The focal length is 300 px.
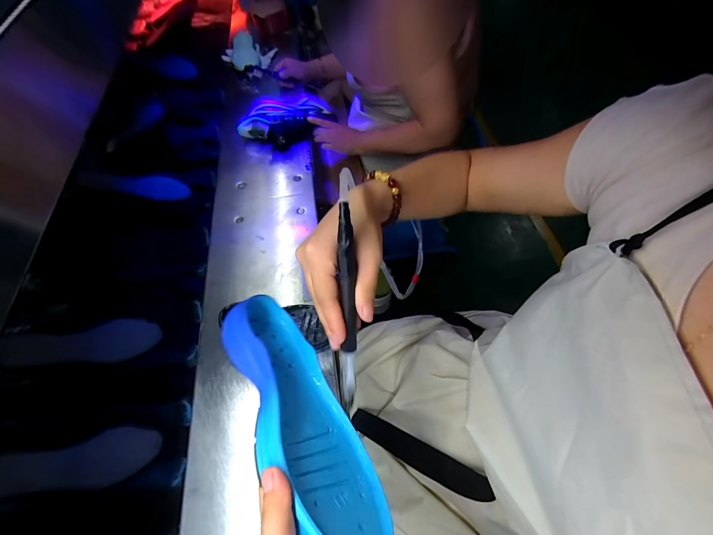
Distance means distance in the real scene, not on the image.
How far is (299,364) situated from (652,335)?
10.78 inches

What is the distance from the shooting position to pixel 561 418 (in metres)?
0.203

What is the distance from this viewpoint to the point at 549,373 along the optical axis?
220 mm

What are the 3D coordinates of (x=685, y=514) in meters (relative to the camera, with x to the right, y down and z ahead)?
(0.145, 0.109, 0.133)

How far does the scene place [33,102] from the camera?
25.20 inches

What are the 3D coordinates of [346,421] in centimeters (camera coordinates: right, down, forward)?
(-1.0, 14.5, 28.4)

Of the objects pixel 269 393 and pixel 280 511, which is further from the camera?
pixel 269 393

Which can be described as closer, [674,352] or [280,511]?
[674,352]

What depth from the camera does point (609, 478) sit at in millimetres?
165

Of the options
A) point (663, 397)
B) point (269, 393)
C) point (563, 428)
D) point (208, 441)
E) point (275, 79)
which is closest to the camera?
point (663, 397)

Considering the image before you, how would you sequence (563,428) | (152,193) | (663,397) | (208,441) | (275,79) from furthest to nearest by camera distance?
(275,79) > (152,193) > (208,441) > (563,428) > (663,397)

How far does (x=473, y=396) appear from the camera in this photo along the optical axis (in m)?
0.315

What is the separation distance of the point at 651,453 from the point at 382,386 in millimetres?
363

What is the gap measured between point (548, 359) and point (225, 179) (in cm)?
76.9

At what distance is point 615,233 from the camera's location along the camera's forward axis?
191mm

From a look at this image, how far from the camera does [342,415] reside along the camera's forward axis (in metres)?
0.287

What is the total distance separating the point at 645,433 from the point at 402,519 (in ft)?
1.181

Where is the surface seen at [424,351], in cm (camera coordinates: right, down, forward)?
(9.5, 11.8, 42.1)

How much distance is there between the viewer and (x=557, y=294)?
0.228 meters

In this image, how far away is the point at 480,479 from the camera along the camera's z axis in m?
0.330

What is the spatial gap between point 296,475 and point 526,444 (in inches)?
6.89

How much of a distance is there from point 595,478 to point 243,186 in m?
0.772

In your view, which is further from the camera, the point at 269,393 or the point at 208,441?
the point at 208,441
